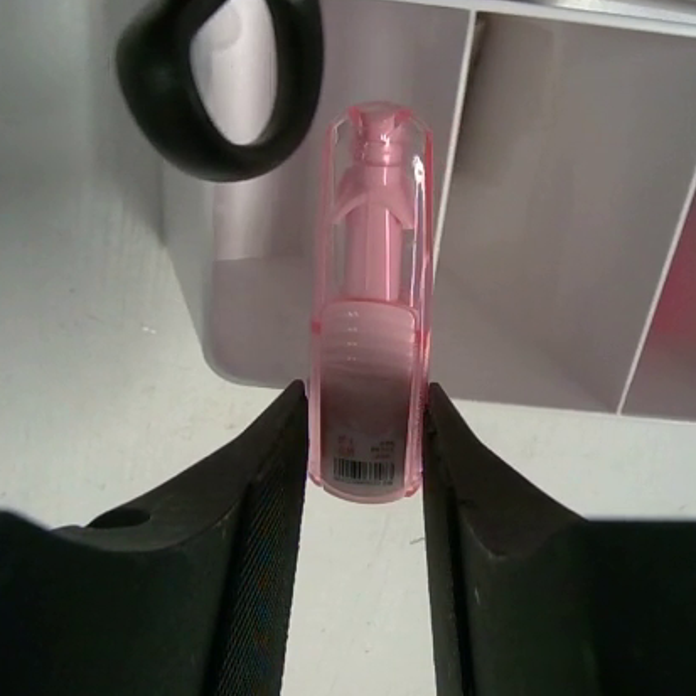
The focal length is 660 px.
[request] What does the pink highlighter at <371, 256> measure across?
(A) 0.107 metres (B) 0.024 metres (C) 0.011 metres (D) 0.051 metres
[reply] B
